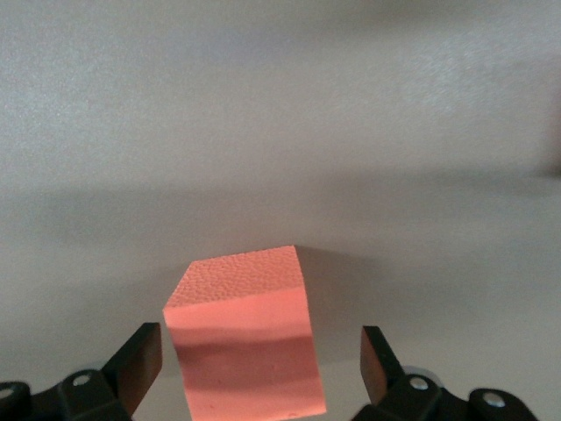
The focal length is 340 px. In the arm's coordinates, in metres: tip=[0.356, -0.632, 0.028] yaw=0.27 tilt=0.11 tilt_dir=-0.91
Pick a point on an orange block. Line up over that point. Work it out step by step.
Orange block: pixel (246, 337)
Where the gripper would land: (261, 342)
Error right in the image ≈ -0.005 m
Error up in the image ≈ 0.018 m
Image right, in the arm's axes = (cos(yaw), sin(yaw)) = (cos(0.27), sin(0.27)) = (0.964, 0.267)
Image up, in the arm's axes = (-sin(yaw), cos(yaw)) = (-0.267, 0.964)
Move = error right · image right + error up · image up = -0.005 · (0.964, 0.267) + 0.018 · (-0.267, 0.964) = (-0.010, 0.016) m
Goal = tip + move = (0.356, -0.632) + (-0.010, 0.016) = (0.346, -0.616) m
Distance to move = √((-0.010)² + 0.016²) = 0.019 m
Lined up already (within 0.02 m)? 0.019 < 0.02, so yes
